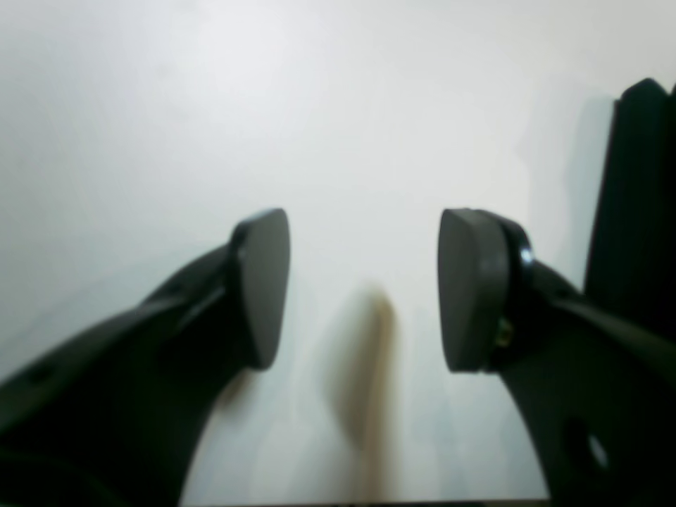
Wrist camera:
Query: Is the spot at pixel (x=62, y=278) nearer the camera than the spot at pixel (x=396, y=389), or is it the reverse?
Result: spot at pixel (x=62, y=278)
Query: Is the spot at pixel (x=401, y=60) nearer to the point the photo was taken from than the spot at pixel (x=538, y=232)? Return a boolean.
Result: True
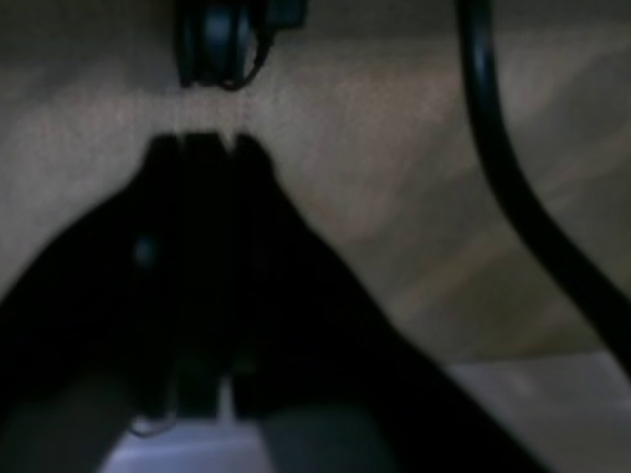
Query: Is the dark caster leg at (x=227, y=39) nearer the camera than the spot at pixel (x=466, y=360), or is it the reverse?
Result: dark caster leg at (x=227, y=39)
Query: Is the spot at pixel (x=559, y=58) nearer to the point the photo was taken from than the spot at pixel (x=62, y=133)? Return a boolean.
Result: False
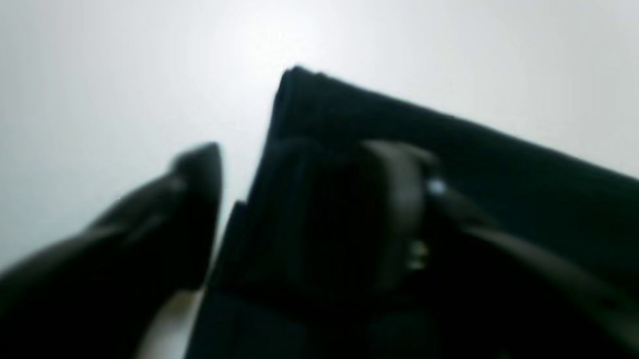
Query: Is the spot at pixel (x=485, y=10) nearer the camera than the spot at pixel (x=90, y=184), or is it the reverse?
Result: spot at pixel (x=90, y=184)
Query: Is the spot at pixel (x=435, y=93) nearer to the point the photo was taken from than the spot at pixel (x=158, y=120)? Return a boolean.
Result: False
